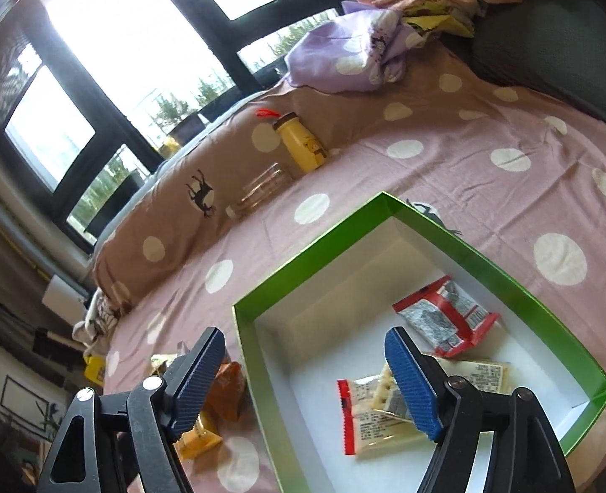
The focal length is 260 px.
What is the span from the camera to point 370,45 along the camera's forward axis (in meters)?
0.410

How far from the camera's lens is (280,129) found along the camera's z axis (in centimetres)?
54.1

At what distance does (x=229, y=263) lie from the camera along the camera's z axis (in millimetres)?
475

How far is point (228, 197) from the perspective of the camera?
60.1 centimetres

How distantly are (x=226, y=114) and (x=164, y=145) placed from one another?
740 millimetres

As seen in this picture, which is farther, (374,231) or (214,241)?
(214,241)

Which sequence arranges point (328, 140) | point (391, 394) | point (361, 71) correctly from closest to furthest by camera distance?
point (391, 394) < point (361, 71) < point (328, 140)

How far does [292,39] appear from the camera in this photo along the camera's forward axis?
1.037 metres

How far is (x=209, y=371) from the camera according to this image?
9.1cm

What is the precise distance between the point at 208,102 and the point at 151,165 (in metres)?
0.428

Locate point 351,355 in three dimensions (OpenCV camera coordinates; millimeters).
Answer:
(49, 108, 239)

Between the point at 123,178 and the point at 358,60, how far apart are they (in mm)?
1265

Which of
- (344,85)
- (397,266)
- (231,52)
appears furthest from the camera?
(231,52)

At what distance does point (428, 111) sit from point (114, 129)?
128.8 centimetres

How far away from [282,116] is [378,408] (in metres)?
0.556

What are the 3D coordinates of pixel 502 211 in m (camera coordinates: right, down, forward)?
(0.242, -0.047, 0.244)

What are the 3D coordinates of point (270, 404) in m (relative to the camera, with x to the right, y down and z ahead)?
(-0.028, 0.132, 0.187)

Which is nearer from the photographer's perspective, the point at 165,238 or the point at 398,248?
the point at 398,248

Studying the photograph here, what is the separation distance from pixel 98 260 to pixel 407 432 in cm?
84.2

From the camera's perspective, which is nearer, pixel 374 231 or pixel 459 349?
pixel 459 349

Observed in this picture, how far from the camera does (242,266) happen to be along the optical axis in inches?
17.67

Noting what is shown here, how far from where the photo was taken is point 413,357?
83mm

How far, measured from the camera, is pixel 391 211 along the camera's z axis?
10.79 inches
